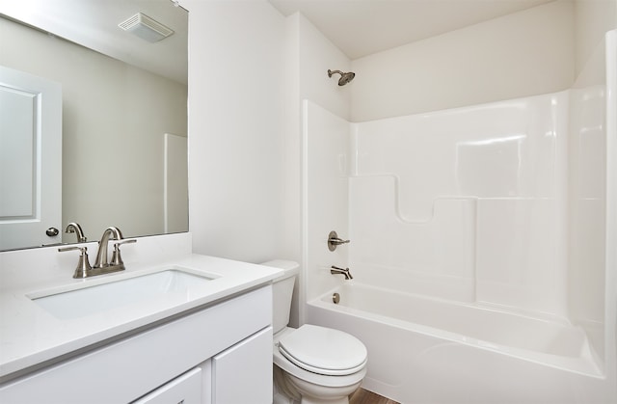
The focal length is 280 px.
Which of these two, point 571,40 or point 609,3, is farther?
point 571,40

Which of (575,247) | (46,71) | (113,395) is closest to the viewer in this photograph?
(113,395)

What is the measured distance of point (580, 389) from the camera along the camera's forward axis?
3.76 ft

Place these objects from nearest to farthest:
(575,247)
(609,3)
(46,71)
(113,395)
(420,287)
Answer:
(113,395)
(46,71)
(609,3)
(575,247)
(420,287)

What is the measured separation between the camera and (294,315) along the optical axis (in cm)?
186

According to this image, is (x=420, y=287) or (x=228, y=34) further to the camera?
(x=420, y=287)

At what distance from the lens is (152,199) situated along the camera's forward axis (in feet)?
4.10

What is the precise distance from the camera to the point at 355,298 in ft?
7.44

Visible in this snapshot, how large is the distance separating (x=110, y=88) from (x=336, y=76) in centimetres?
170

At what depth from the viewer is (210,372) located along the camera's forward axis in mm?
828

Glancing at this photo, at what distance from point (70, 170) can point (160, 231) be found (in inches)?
15.8

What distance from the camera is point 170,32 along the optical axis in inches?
51.7

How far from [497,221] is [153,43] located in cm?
222

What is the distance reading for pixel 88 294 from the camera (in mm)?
915

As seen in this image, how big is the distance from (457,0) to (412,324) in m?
2.04

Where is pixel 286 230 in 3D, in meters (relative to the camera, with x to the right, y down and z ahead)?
(-0.15, 0.20, 1.95)

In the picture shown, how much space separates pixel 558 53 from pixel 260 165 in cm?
206

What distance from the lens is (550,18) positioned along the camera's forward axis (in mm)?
1817

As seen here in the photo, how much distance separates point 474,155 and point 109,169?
2136mm

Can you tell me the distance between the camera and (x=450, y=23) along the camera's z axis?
204 cm

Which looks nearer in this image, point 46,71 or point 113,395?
point 113,395

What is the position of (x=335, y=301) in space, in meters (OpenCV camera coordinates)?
(0.20, 0.74, 2.07)

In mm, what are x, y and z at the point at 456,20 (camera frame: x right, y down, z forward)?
(1066, -1305, 2010)
